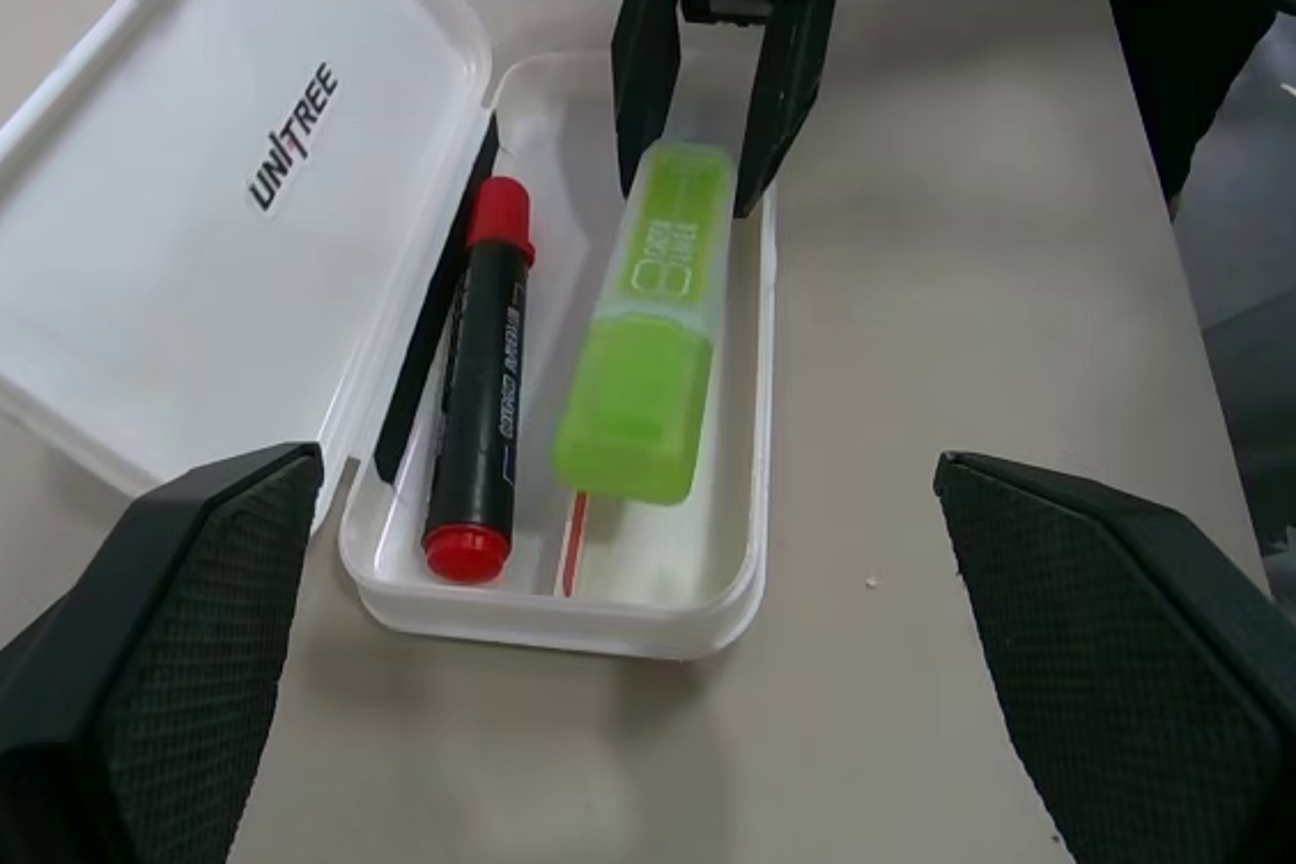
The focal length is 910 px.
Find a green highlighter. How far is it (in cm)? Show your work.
Position in the image: (635, 405)
Edges: (597, 310), (717, 332)
Apparent span = √((717 − 597)² + (332 − 310)²) = 122 px
Actual span ≈ 2.6 cm
Depth = focal length × actual span / apparent span = 910 × 2.6 / 122 = 19.4 cm
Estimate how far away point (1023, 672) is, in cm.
8.4
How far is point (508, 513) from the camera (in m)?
0.20
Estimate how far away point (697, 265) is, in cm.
20.3
